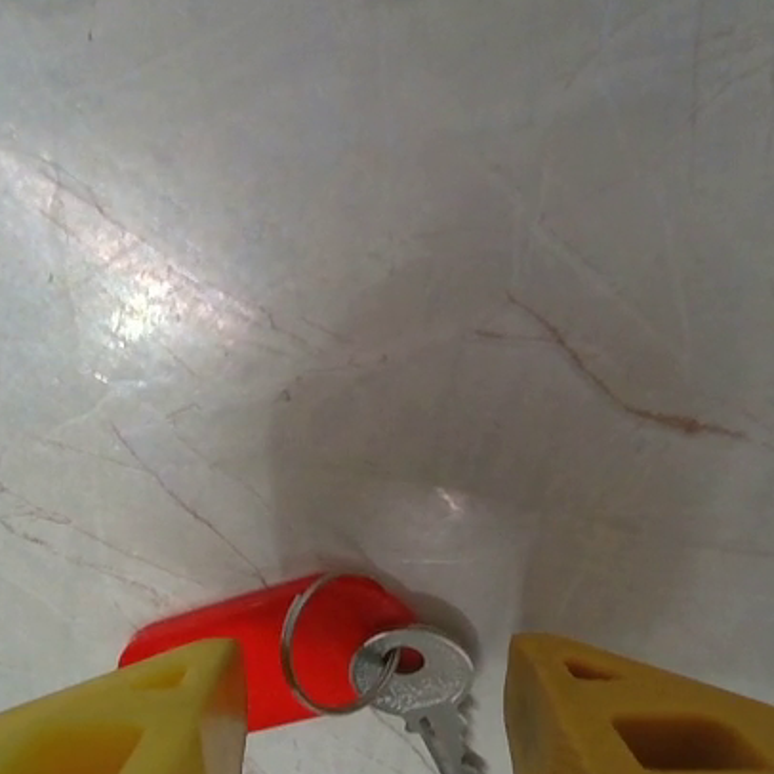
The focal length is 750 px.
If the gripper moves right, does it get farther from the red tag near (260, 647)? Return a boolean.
true
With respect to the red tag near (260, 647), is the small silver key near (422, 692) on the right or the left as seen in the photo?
right
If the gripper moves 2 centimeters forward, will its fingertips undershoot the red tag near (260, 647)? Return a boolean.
false
